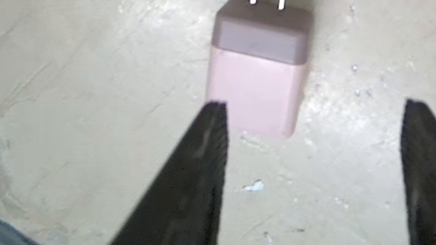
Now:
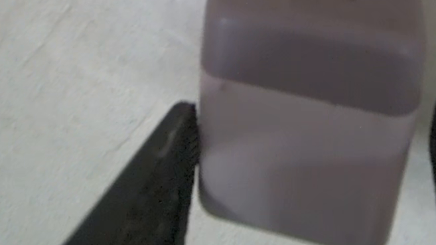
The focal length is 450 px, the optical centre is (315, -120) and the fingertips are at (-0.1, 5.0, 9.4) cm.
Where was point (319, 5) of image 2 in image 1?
[266, 18]
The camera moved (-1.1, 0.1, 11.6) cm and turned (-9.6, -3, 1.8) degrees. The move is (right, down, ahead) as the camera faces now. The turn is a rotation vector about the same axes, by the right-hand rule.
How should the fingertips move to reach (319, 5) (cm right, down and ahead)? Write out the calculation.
In image 1: (266, 18)
Lens distortion: small, but non-square pixels can throw off triangulation
Depth by eye ≈ 8.3 cm
Right of the camera = (x − centre x) × depth / focal length = (319 − 315) × 8.3 / 450 = 0.1 cm
Down from the camera = (y − centre y) × depth / focal length = (5 − (-120)) × 8.3 / 450 = 2.3 cm
From the fingertips = (right, down, depth) − fingertips = (0.1, 2.3, 8.3) − (-0.1, 5.0, 9.4) = (0.2, -2.7, -1.1) cm
Between the fingers? no
